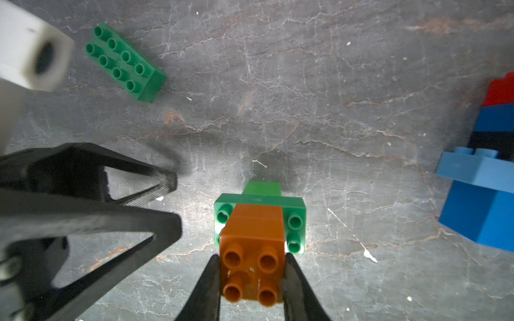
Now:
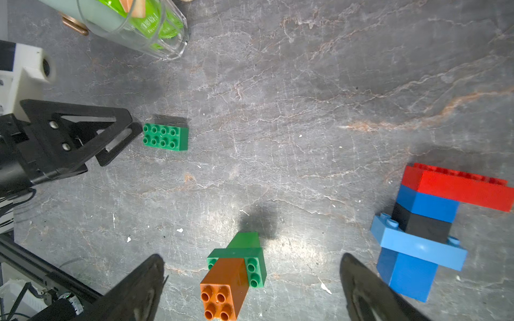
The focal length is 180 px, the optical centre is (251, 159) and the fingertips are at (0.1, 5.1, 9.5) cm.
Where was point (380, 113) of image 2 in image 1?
[464, 6]
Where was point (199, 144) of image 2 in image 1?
[190, 62]
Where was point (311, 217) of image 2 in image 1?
[356, 163]
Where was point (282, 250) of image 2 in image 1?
[314, 212]
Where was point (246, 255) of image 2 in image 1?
[283, 204]
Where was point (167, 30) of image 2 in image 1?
out of view
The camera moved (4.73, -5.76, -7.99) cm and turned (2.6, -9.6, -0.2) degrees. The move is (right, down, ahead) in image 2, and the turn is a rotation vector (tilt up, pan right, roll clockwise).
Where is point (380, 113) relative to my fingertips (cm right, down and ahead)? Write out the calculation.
Match in image 1: (464, 6)
Lens distortion: small
With the camera's turn undone = (464, 6) rotated by (-2.6, 9.6, 0.2) degrees = (543, -16)
Shift in x = 543 - 380 = 163 px
Pixels from centre = 543 - 251 = 292 px
Depth = (focal length * move right - pixels from centre * move ahead) / shift = (180 * 4.73 - 292 * (-7.99)) / 163 = (851.4 - (-2333.08)) / 163 = 3184.48 / 163 = 19.5 cm
Right of the camera ~ 13.9 cm
Down from the camera ~ -4.7 cm
From the fingertips = (right, down, depth) - fingertips = (13.9, -4.7, 19.5) - (0.1, 5.1, 9.5) = (13.8, -9.8, 10.0) cm
Between the fingers? no
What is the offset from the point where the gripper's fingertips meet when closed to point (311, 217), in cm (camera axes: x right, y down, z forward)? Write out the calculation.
Match in image 1: (356, 163)
Lens distortion: small
With the camera's turn undone = (356, 163) rotated by (-2.6, 9.6, 0.2) degrees = (402, 173)
Shift in x = 402 - 311 = 91 px
Pixels from centre = 402 - 251 = 151 px
Depth = (focal length * move right - pixels from centre * move ahead) / shift = (180 * 4.73 - 151 * (-7.99)) / 91 = (851.4 - (-1206.49)) / 91 = 2057.89 / 91 = 22.6 cm
Right of the camera ~ 7.5 cm
Down from the camera ~ 6.8 cm
From the fingertips = (right, down, depth) - fingertips = (7.5, 6.8, 22.6) - (0.1, 5.1, 9.5) = (7.4, 1.7, 13.1) cm
Between the fingers? no
